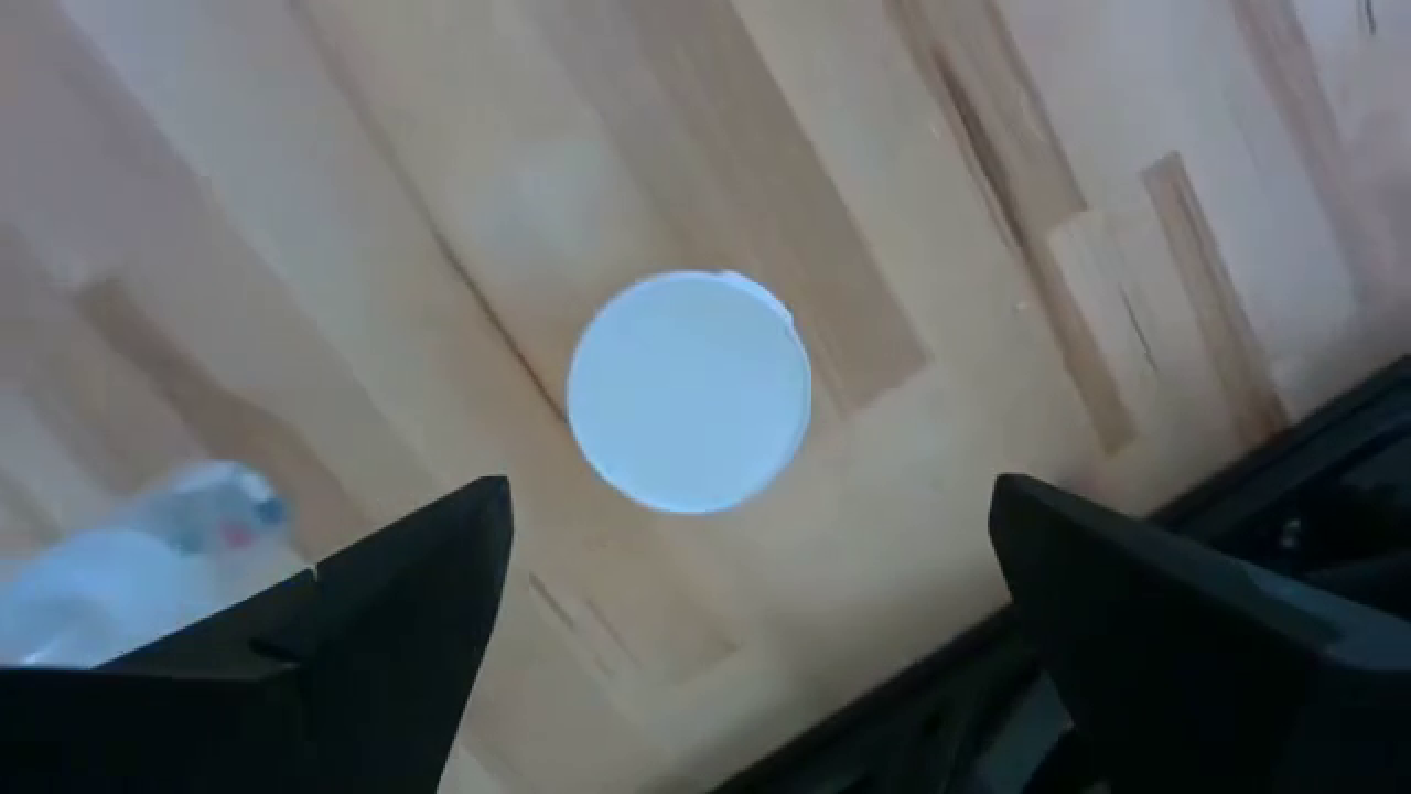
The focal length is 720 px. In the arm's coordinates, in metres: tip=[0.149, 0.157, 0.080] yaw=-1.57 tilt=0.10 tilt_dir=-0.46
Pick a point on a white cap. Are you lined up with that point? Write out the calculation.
White cap: pixel (688, 373)
Going straight down, the gripper lands at: (747, 447)
Error right in the picture ≈ -0.011 m
Error up in the picture ≈ 0.014 m
Picture right, in the arm's axes = (cos(yaw), sin(yaw)) = (cos(-1.57), sin(-1.57)) = (0.001, -1.000)
Picture up, in the arm's axes = (-sin(yaw), cos(yaw)) = (1.000, 0.001)
Move = error right × picture right + error up × picture up = -0.011 × (0.001, -1.000) + 0.014 × (1.000, 0.001) = (0.014, 0.011) m
New position = tip + move = (0.149, 0.157) + (0.014, 0.011) = (0.163, 0.168) m
Distance to move = √(0.014² + 0.011²) = 0.018 m
Lined up (within 0.02 m)? 0.018 < 0.02, so yes
